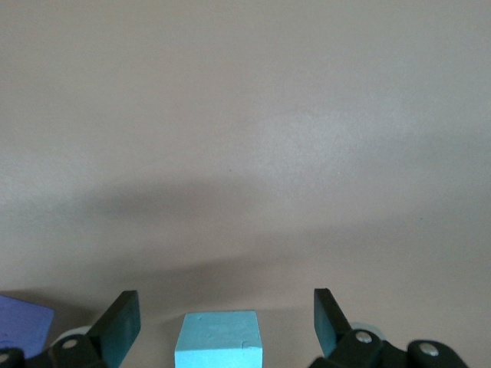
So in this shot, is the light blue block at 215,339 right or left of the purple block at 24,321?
Right
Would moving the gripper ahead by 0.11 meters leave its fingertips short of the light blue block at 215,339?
No
